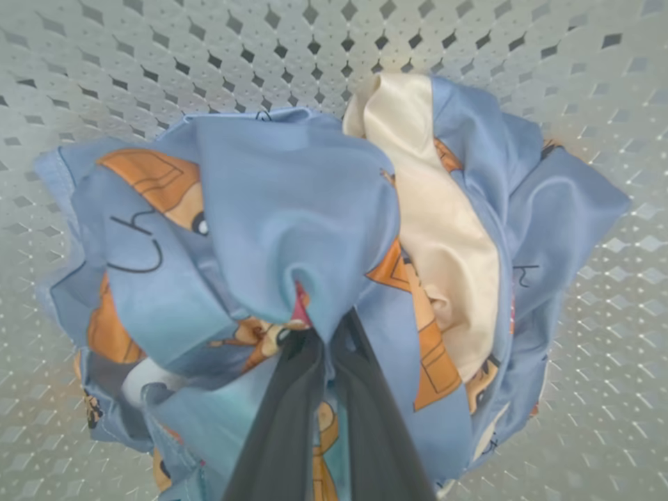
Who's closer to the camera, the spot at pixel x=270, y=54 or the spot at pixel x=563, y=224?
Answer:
Closer: the spot at pixel x=270, y=54
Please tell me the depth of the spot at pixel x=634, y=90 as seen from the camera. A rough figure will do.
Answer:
About 10 cm from the camera.
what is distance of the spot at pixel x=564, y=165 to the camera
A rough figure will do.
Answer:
Approximately 13 cm.
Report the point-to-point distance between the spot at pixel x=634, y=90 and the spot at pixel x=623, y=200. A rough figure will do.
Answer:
It's about 4 cm.
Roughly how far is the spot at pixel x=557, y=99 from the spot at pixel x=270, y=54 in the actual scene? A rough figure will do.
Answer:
I'd say 10 cm.
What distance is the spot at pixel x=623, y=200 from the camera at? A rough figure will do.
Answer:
Approximately 12 cm.
